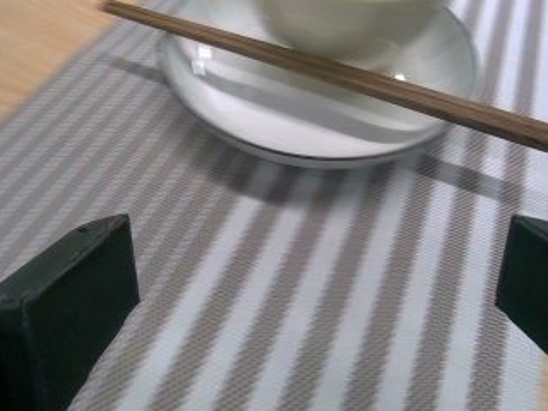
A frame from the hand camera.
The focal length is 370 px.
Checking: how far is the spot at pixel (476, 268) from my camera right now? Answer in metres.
The spot at pixel (476, 268) sits about 0.173 m away.

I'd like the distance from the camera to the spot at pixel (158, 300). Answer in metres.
It's about 0.164 m away.

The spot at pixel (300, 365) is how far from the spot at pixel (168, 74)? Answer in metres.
It comes to 0.152 m.

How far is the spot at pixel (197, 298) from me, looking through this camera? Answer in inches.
6.5 in or so.

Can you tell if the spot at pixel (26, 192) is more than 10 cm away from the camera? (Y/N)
Y

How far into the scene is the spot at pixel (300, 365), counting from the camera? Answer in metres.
That's 0.150 m.

